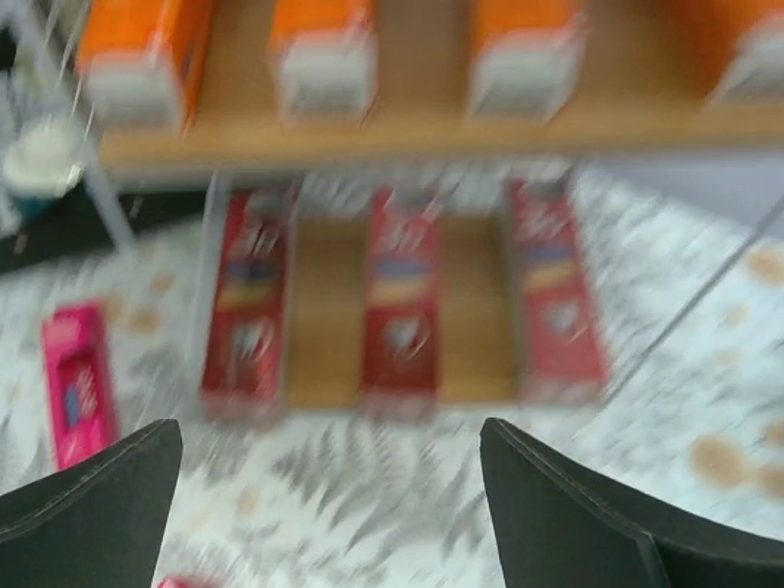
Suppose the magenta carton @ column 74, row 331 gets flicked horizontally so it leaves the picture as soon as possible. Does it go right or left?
Left

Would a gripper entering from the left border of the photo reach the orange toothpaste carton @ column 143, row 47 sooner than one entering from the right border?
Yes

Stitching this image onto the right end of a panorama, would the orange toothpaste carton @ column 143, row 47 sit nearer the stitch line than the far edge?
Yes

